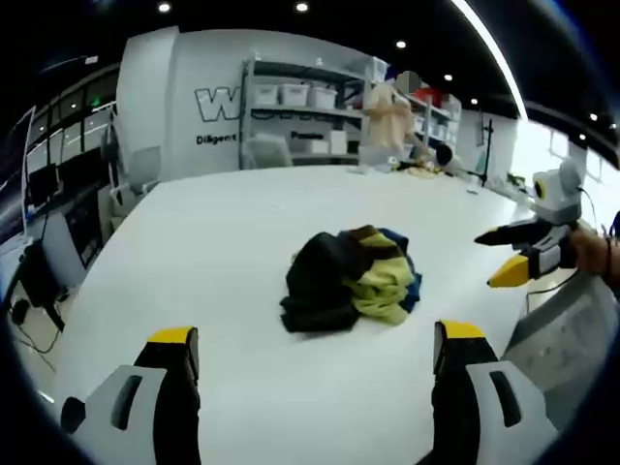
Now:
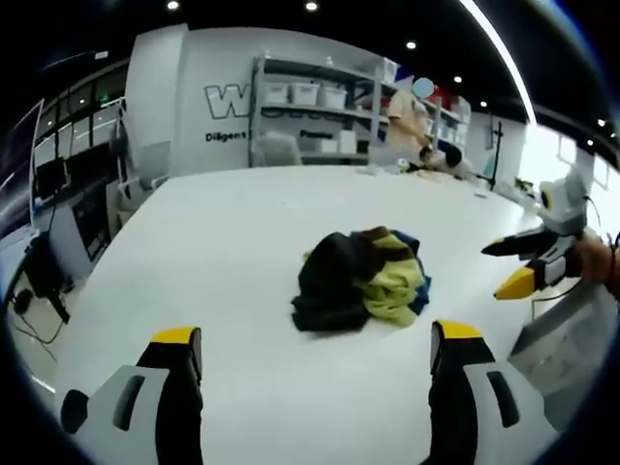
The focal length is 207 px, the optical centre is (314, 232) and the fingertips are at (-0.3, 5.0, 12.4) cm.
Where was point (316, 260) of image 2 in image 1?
[303, 260]
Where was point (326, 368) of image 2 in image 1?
[317, 369]
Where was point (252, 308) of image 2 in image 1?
[242, 310]
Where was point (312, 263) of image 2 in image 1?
[299, 264]
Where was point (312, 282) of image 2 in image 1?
[300, 283]
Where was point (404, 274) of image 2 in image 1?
[393, 272]
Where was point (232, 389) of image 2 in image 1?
[226, 391]
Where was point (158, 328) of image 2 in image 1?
[154, 330]
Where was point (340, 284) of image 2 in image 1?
[329, 284]
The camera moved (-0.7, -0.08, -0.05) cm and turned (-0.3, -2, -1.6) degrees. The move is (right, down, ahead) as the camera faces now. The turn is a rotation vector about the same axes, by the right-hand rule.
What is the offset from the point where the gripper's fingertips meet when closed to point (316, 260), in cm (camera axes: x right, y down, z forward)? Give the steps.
Same point in image 1: (303, 260)
Lens distortion: small
With the camera's turn undone = (303, 260) rotated by (0.3, 2, 1.6) degrees = (309, 259)
Disparity in x = 309 - 316 = -7 px, too small to triangulate
Depth by eye: about 24.7 cm
Right of the camera = (x - centre x) * depth / focal length = (316 - 314) * 24.7 / 207 = 0.2 cm
Down from the camera = (y - centre y) * depth / focal length = (260 - 232) * 24.7 / 207 = 3.3 cm
From the fingertips = (right, down, depth) - fingertips = (0.2, 3.3, 24.7) - (-0.3, 5.0, 12.4) = (0.5, -1.7, 12.3) cm
Is that point where the fingertips would close? no
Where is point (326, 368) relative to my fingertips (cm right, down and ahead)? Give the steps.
Same point in image 1: (317, 369)
Lens distortion: too large to triangulate
Depth by eye: about 17.4 cm
Right of the camera: about 1.2 cm
Down from the camera: about 13.7 cm
From the fingertips = (right, down, depth) - fingertips = (1.2, 13.7, 17.4) - (-0.3, 5.0, 12.4) = (1.5, 8.7, 5.0) cm
Is that point where the fingertips would close? no
